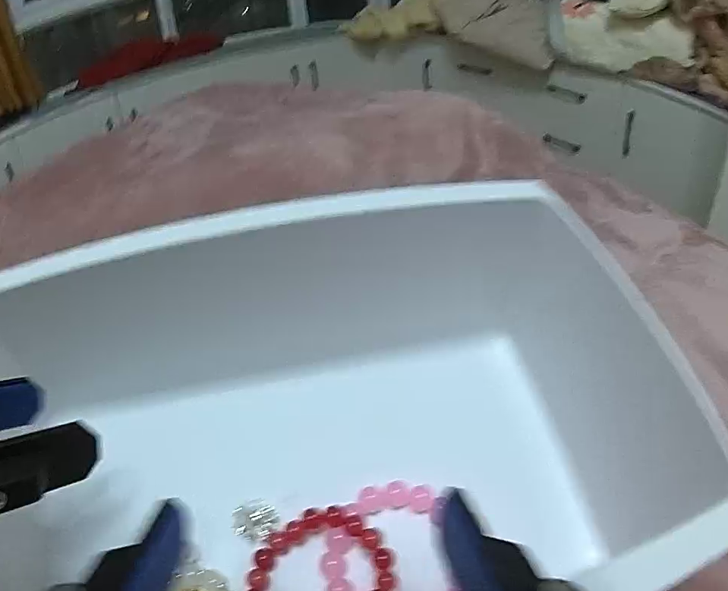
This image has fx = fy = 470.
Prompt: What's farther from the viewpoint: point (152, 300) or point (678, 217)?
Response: point (678, 217)

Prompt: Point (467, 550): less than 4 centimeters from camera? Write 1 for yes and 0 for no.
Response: 0

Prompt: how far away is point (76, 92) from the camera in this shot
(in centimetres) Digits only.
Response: 135.9

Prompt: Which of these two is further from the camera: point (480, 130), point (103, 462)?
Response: point (480, 130)

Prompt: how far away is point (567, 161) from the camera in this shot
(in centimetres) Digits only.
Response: 53.5

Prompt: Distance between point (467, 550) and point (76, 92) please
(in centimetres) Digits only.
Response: 184.3

